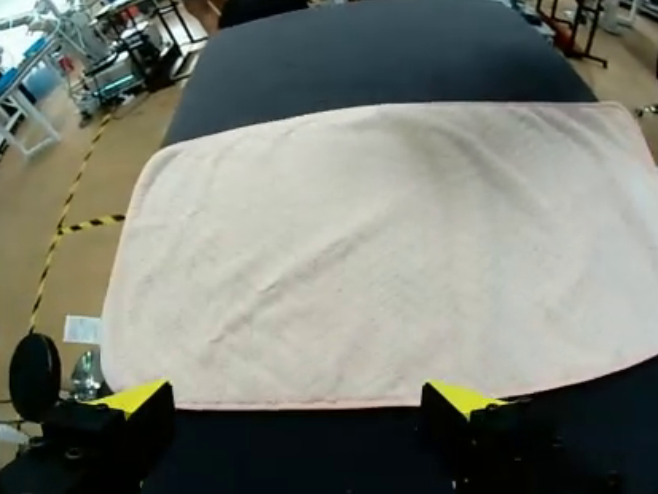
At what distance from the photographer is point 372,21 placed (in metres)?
0.512

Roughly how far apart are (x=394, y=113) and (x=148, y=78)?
2074mm

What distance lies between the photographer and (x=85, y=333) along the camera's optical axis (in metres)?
1.096

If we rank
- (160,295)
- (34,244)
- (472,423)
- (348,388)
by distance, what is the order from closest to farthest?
(472,423), (348,388), (160,295), (34,244)

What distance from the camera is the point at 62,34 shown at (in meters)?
1.413

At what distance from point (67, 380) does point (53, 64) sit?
2.909 m

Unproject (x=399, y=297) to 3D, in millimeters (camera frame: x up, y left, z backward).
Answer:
(-42, -60, -280)

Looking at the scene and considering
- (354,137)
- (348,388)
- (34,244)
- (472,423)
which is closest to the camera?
(472,423)

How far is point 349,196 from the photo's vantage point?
33.3 centimetres

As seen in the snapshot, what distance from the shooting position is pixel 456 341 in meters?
0.255

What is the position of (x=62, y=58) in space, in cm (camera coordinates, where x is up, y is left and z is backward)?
(197.3, 260.0, -220.3)

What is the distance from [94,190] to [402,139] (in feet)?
5.768

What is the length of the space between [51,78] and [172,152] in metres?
3.689

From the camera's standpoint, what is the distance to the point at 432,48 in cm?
44.8

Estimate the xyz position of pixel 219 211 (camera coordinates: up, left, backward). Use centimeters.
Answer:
(3.9, 11.7, -34.8)

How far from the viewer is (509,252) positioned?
283 mm

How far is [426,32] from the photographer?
0.475 metres

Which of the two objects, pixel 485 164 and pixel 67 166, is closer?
pixel 485 164

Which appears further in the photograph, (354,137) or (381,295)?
(354,137)

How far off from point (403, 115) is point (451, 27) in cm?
28.5

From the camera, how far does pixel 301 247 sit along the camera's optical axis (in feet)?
1.028

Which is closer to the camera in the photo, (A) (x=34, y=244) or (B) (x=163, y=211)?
(B) (x=163, y=211)

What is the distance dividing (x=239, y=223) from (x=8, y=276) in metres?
2.078
